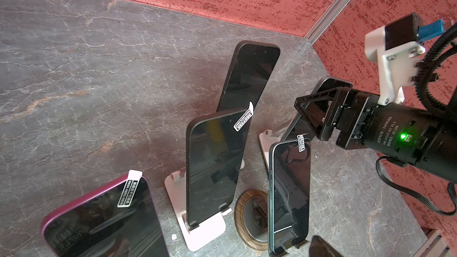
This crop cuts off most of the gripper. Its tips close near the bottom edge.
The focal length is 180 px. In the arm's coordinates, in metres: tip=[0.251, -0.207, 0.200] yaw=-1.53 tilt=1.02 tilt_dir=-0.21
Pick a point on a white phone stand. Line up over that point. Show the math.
White phone stand: pixel (197, 236)
Where the gripper would land: (166, 251)
Gap right in the image ≈ 0.042 m
Gap up in the image ≈ 0.018 m
Image right, in the arm's axes = (cos(yaw), sin(yaw)) = (cos(-1.53), sin(-1.53)) = (0.041, -0.999)
Image up, in the arm's axes = (-sin(yaw), cos(yaw)) = (0.999, 0.041)
Move = gap right × image right + gap up × image up = 0.042 × (0.041, -0.999) + 0.018 × (0.999, 0.041) = (0.020, -0.041) m
Goal = tip + move = (0.251, -0.207) + (0.020, -0.041) = (0.271, -0.248) m
Length of the move = √(0.020² + (-0.041)²) = 0.046 m
Already lined up (within 0.02 m)? 0.046 ≥ 0.02, so no
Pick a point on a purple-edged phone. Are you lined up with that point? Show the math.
Purple-edged phone: pixel (113, 214)
Where the gripper would land: (166, 251)
Gap right in the image ≈ -0.060 m
Gap up in the image ≈ 0.024 m
Image right, in the arm's axes = (cos(yaw), sin(yaw)) = (cos(-1.53), sin(-1.53)) = (0.041, -0.999)
Image up, in the arm's axes = (-sin(yaw), cos(yaw)) = (0.999, 0.041)
Move = gap right × image right + gap up × image up = -0.060 × (0.041, -0.999) + 0.024 × (0.999, 0.041) = (0.022, 0.061) m
Goal = tip + move = (0.251, -0.207) + (0.022, 0.061) = (0.273, -0.146) m
Length of the move = √(0.022² + 0.061²) = 0.065 m
Lined up (within 0.02 m)? 0.065 ≥ 0.02, so no
